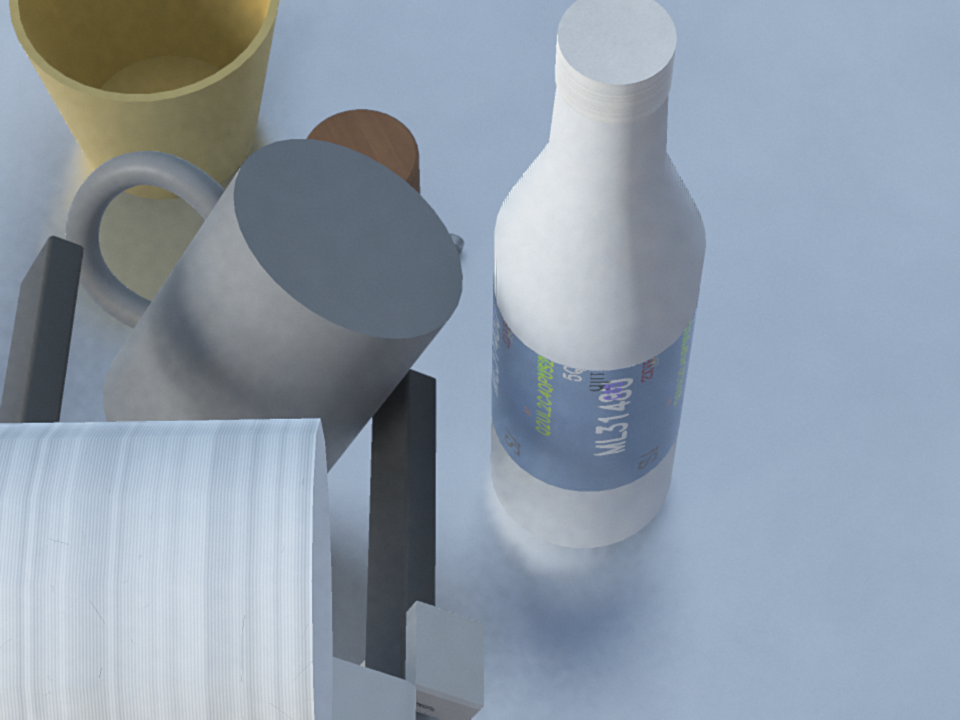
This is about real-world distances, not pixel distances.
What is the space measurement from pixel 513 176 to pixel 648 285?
20.7 cm

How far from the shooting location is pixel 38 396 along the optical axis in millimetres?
663

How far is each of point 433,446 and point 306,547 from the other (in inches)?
12.37

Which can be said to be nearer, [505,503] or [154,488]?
[154,488]

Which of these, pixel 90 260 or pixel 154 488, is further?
pixel 90 260

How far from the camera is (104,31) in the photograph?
2.933ft

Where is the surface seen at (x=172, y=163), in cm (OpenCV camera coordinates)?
(-8.8, -5.6, 72.3)

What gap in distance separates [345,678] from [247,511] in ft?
0.742

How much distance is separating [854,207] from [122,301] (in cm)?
27.4

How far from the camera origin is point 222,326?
702mm

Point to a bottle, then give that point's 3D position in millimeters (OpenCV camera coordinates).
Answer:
(595, 290), at (32, -19, 691)

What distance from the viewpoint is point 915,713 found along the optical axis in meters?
0.791

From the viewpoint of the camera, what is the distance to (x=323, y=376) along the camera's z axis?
70.2 cm

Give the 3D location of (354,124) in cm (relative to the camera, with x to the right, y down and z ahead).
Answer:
(-4.2, -7.9, 84.7)

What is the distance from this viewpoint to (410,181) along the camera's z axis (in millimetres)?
837

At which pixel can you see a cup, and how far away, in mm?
(151,64), 912 mm

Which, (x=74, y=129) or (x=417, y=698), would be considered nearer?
(x=417, y=698)

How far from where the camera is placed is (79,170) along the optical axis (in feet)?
2.930

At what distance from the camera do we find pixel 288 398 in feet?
2.324
